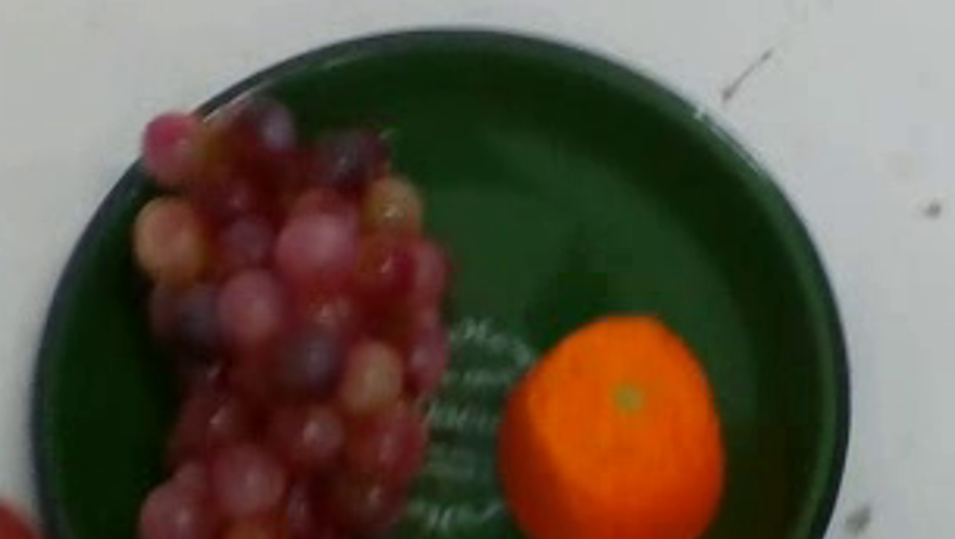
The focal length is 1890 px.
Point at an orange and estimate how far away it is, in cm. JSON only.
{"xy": [612, 462], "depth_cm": 47.6}
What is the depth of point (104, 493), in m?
0.498
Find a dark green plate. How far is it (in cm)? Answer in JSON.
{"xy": [583, 195], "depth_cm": 53.6}
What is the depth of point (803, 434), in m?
0.492
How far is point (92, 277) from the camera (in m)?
0.514
